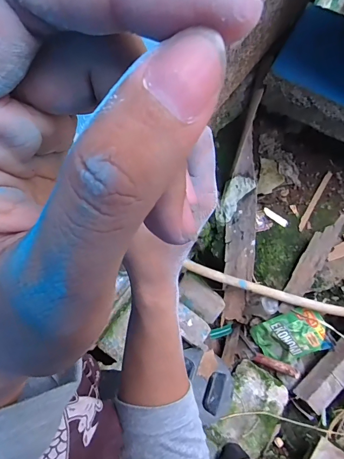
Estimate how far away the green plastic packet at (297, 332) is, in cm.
73.8
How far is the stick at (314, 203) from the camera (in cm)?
73.1
